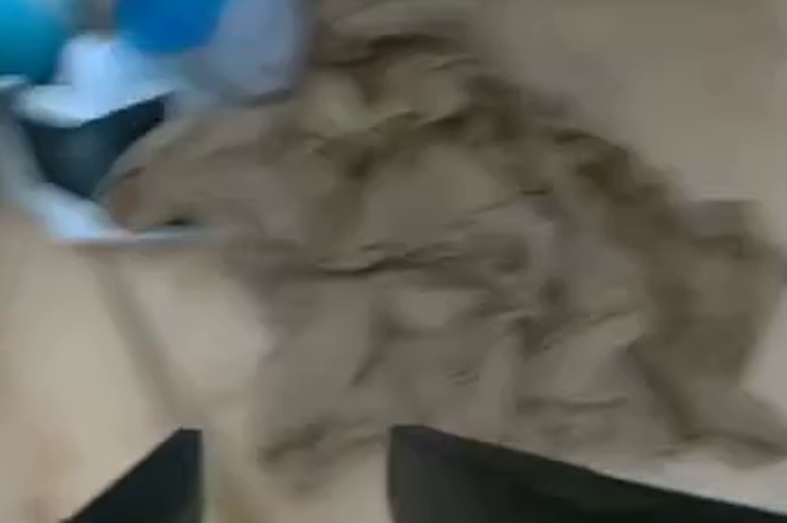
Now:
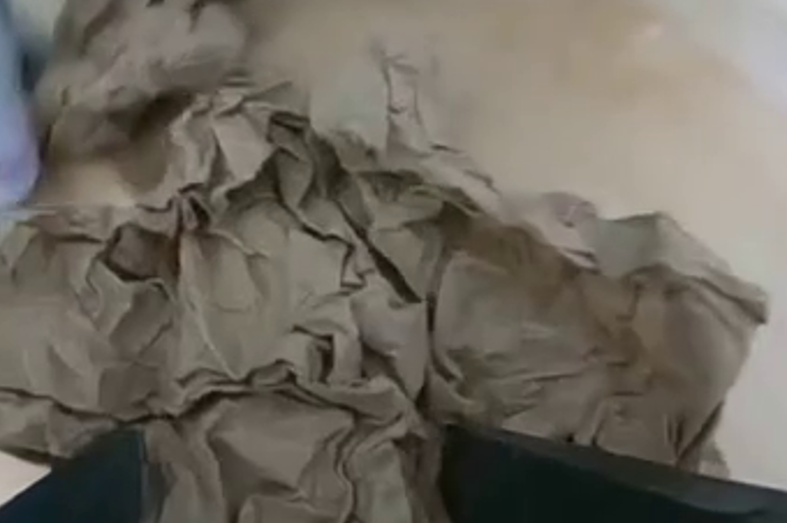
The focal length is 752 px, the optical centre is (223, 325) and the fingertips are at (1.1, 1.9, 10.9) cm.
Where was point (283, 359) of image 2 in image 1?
[446, 244]
